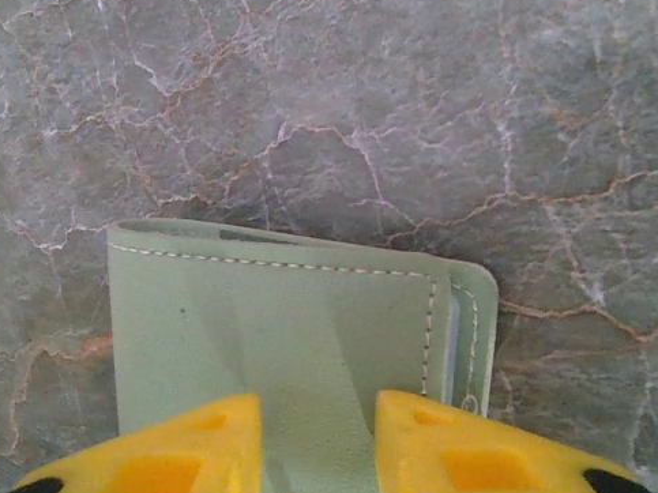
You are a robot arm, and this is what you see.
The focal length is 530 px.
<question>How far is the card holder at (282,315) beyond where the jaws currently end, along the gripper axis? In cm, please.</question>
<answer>1.0</answer>
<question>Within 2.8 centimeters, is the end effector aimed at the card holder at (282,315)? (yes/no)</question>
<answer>yes</answer>
